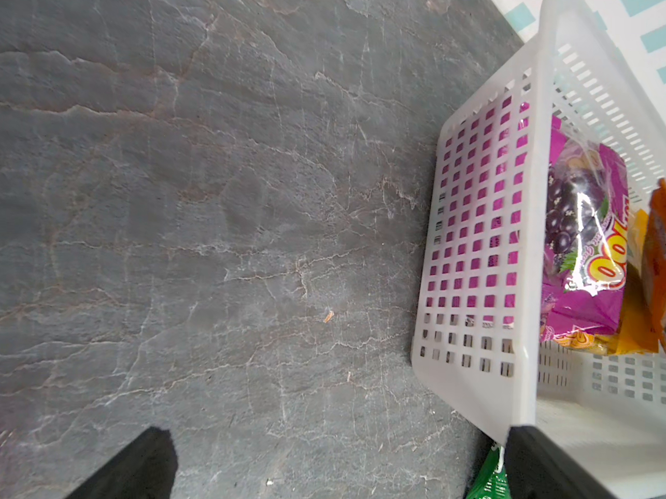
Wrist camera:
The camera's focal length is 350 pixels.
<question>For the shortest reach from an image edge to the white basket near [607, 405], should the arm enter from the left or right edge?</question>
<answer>right</answer>
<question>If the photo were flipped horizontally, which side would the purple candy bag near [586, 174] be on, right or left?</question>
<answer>left</answer>
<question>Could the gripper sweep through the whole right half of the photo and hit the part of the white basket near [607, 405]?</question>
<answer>yes</answer>
